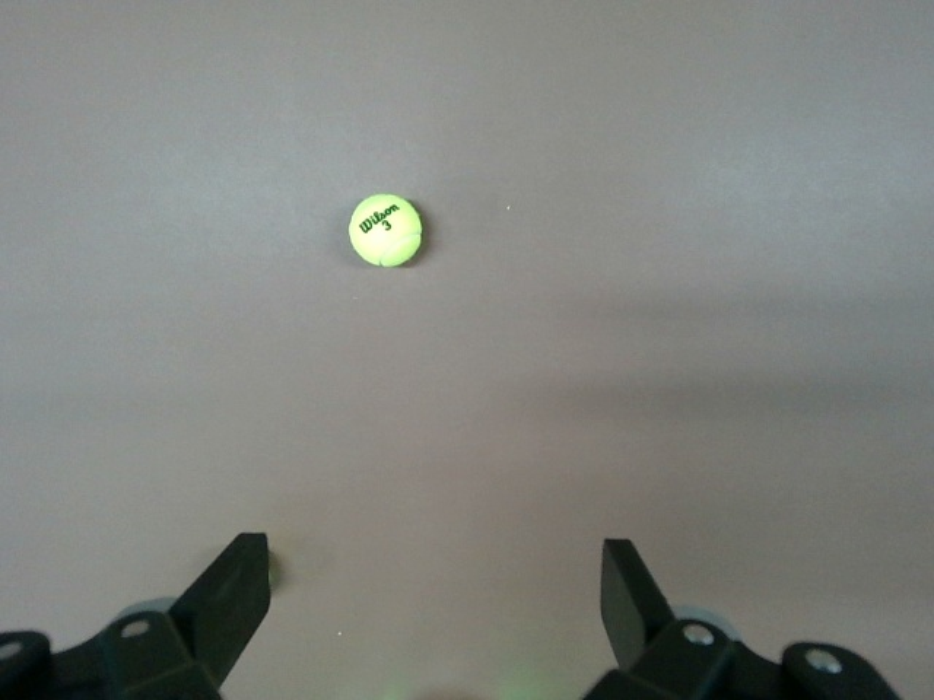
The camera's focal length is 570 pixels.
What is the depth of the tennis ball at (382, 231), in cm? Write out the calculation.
Real span: about 7.0 cm
Opposite edges: (348, 231), (422, 231)
Apparent span = 422 - 348 = 74 px
Distance from the camera = focal length * real span / apparent span = 570 * 7.0 / 74 = 53.9 cm
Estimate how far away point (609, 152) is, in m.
0.562
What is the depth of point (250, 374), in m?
0.610
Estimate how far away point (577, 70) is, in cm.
54.9
